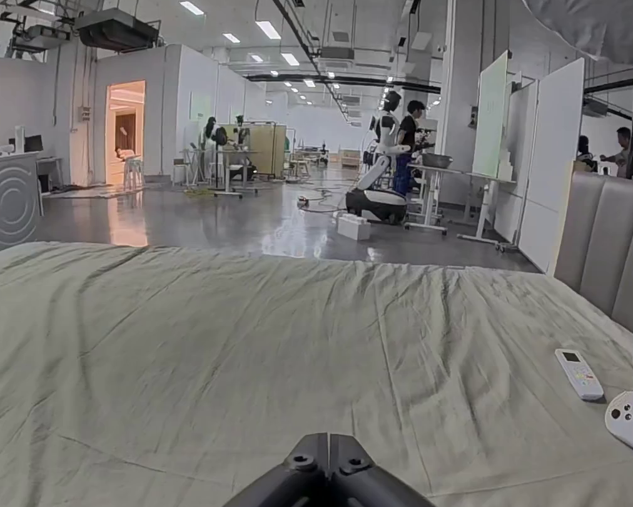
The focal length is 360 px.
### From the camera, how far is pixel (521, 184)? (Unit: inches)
Depth: 125.0 in.

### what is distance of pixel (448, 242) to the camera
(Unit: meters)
Approximately 3.505 m.

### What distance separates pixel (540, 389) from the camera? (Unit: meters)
It's roughly 0.446 m from the lens.

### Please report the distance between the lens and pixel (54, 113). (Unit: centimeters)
588.7 cm, roughly.

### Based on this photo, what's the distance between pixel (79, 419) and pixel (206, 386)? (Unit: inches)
Roughly 7.0 in.

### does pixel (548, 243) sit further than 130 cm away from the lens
Yes

